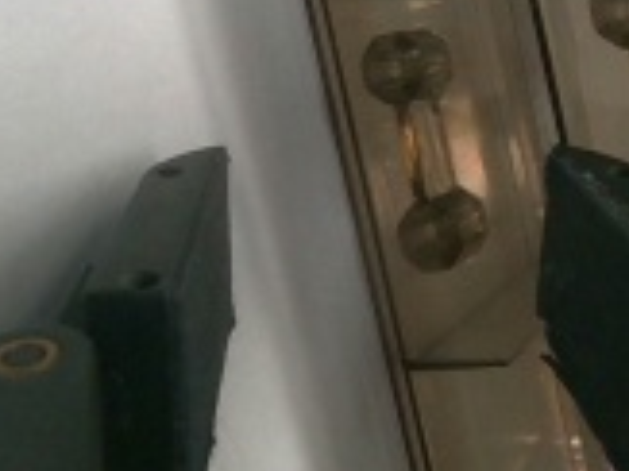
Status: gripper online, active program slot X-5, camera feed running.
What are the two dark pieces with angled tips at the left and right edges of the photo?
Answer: Gripper fingers
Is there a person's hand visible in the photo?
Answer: No, there is no person's hand visible in the photo.
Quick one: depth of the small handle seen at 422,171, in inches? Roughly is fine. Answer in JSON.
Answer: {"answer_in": 5}
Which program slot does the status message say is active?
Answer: Slot X-5
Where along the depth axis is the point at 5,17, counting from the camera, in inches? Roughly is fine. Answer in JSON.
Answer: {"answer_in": 4}
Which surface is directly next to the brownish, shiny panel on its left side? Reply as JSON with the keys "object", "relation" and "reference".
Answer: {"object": "white surface", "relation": "next to", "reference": "brownish shiny panel"}
